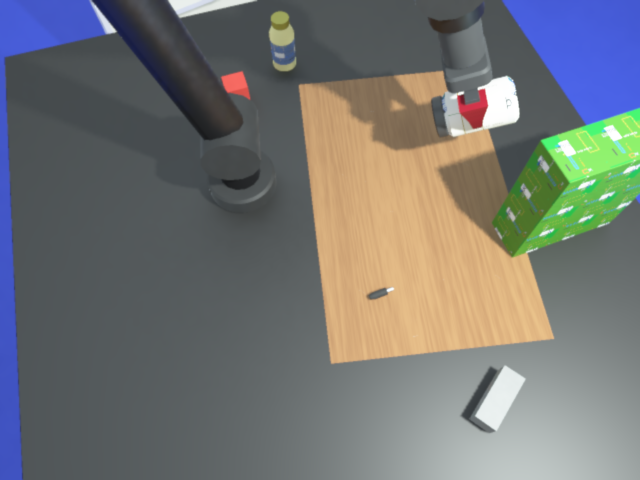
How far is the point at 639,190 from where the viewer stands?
69.4 centimetres

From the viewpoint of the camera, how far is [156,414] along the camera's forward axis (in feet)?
2.214

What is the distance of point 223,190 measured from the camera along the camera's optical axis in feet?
2.574

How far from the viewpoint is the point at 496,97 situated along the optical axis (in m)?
0.676

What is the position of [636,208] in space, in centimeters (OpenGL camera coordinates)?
(49.2, 4.9, -79.6)

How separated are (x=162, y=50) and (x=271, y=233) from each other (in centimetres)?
32.9

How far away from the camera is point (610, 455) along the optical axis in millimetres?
642

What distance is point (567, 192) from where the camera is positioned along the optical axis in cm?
60.1

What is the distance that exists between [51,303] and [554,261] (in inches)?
29.20

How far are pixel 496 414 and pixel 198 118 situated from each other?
0.521m

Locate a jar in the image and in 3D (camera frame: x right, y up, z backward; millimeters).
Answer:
(494,116), at (234, 165, -686)

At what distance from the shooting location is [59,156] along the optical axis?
33.93 inches

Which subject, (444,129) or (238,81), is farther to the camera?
(238,81)

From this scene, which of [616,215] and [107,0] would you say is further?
[616,215]

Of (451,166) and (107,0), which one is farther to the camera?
(451,166)

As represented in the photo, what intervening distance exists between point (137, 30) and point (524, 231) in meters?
0.539

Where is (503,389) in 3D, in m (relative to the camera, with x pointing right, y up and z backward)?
(0.233, -0.190, -0.651)

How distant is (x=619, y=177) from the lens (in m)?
0.620

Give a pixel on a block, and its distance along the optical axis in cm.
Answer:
(497, 399), 64.6 cm
